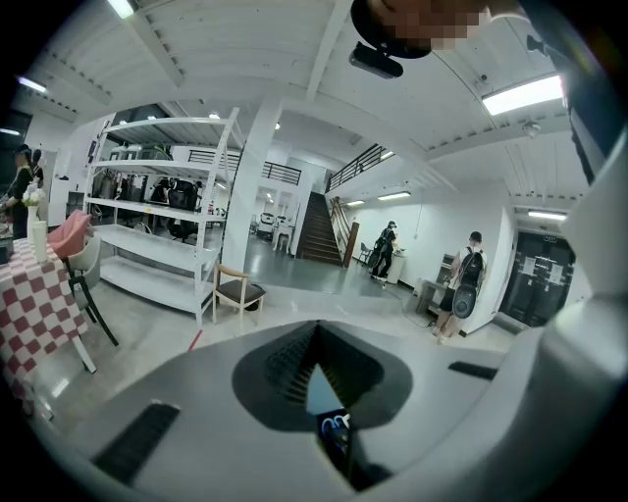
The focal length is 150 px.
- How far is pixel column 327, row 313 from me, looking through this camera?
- Its depth is about 6.3 feet.
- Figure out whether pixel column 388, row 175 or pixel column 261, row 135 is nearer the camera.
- Pixel column 261, row 135 is closest.
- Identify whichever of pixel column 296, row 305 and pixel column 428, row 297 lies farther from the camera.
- Pixel column 428, row 297 is more distant.
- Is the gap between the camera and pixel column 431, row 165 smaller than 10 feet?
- yes
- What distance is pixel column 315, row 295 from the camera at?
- About 6.3 feet from the camera.
